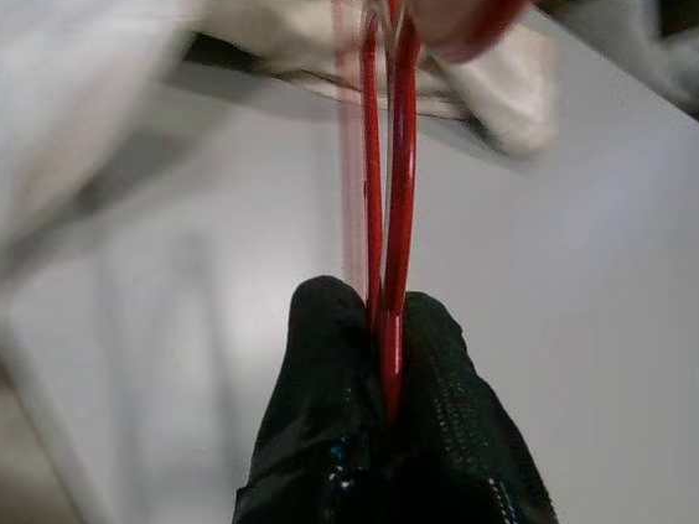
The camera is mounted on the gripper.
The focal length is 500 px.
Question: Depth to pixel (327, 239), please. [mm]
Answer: The depth is 253 millimetres.

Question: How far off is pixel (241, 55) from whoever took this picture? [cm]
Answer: Around 33.0 centimetres.

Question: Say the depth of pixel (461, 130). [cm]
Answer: About 36.6 centimetres from the camera.

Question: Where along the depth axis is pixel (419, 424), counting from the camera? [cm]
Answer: Depth: 6.2 centimetres.

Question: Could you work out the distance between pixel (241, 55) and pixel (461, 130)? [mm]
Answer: ~162 millimetres

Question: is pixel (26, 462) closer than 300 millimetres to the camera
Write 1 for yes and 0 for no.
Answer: 1

